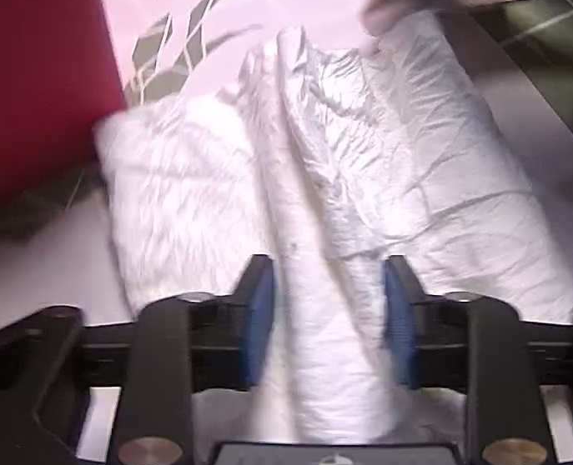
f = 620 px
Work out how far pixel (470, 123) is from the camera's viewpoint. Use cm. 17.1 centimeters
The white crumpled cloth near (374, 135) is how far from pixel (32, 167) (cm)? 10.0 centimeters
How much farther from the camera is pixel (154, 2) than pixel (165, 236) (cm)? 5.2 centimeters
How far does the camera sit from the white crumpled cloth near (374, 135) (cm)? 17.2 centimeters
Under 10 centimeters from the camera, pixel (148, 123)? no
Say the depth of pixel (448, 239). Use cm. 16.0 centimeters
